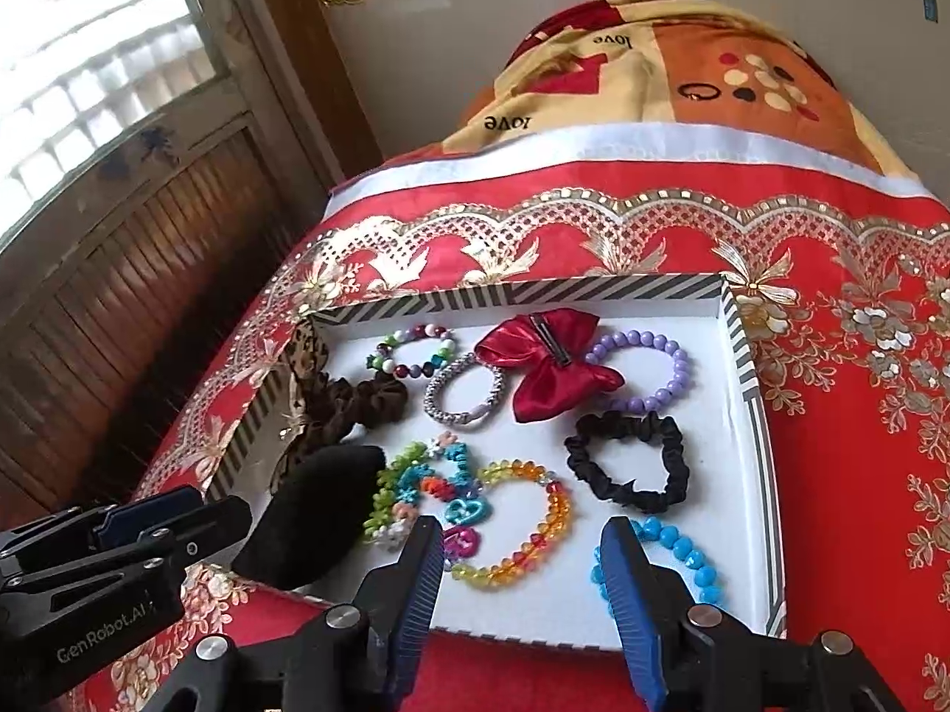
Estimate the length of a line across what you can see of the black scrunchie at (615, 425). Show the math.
Physical size: about 6.1 cm
Edge pixels: (568, 461), (685, 463)
Size in the image = sqrt((685 - 568)^2 + (463 - 461)^2) = 117 px
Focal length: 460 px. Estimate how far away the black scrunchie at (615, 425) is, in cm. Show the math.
Distance from the camera = focal length * physical size / size in the image = 460 * 6.1 / 117 = 24.0 cm
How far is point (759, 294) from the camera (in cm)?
29.6
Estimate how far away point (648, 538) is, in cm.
20.6
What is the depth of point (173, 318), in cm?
48.3
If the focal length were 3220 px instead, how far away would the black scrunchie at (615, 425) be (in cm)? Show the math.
Distance from the camera = focal length * physical size / size in the image = 3220 * 6.1 / 117 = 167.9 cm
